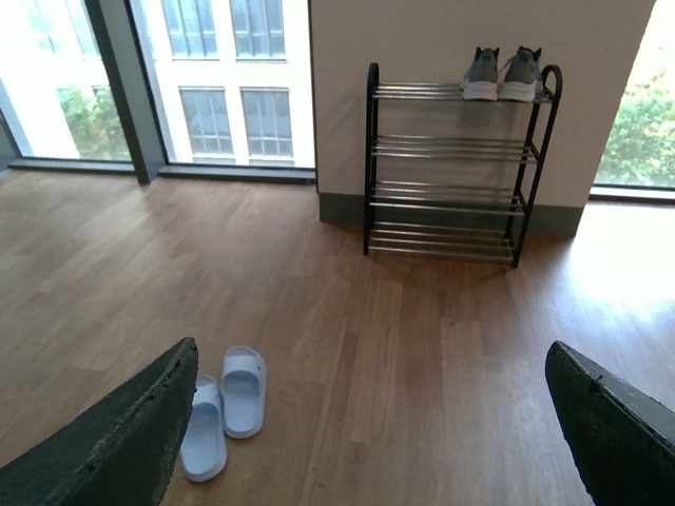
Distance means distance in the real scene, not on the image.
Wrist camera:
Straight-line distance, point (384, 267) to point (271, 229): 42.9 cm.
The distance of point (244, 274) from point (68, 217) is about 78.9 cm.
The distance between the lens and point (658, 372) is 89.0 cm.
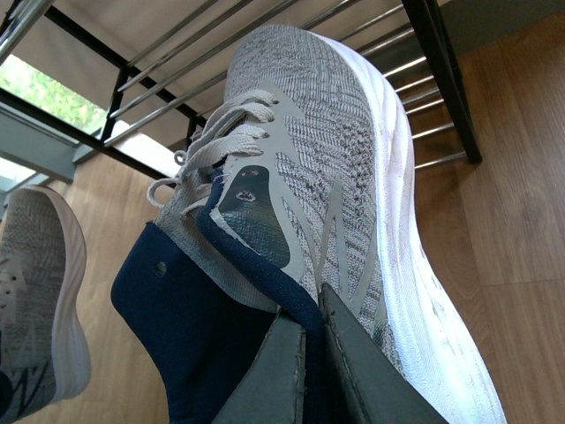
Straight-line distance, point (323, 142) to point (544, 237): 50.9 cm.
The distance of point (475, 189) from point (311, 270) is about 56.5 cm.
The distance between the lens and point (262, 349) is 7.1 cm.
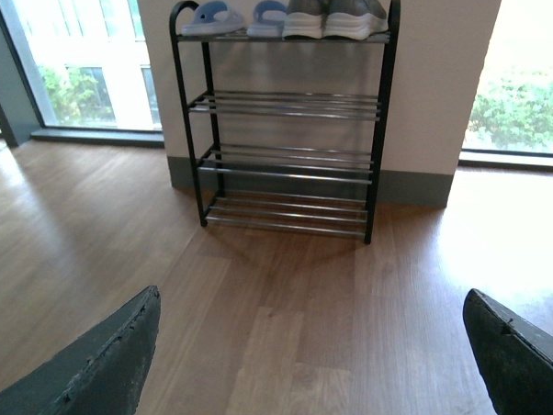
Straight-line distance, point (246, 217) to point (515, 363): 104.8 cm.
The distance of point (129, 233) from point (506, 230) is about 108.2 cm.
The distance between the lens and point (515, 153) is 136.3 cm.
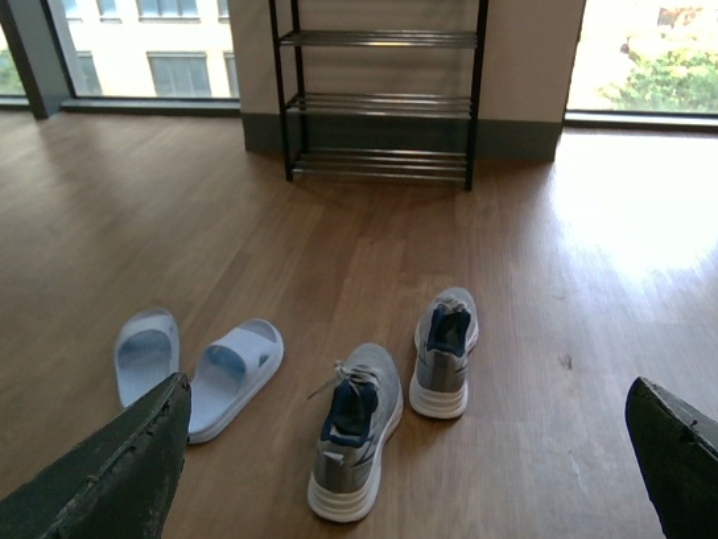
Straight-line distance, point (57, 396) to point (230, 219): 59.3 cm.
The distance of point (383, 313) from point (240, 361) is about 28.6 cm.
The distance between the lens and point (706, 468) is 7.8 cm.
